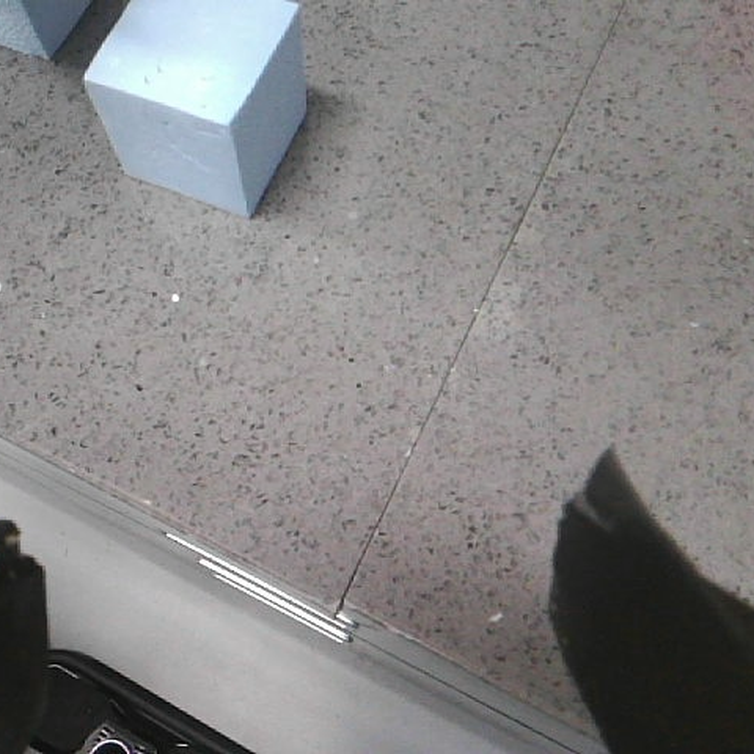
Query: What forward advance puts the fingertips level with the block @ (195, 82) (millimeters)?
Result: 190 mm
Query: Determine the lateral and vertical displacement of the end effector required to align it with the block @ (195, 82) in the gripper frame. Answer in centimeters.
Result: 3.3 cm to the left, then 6.6 cm up
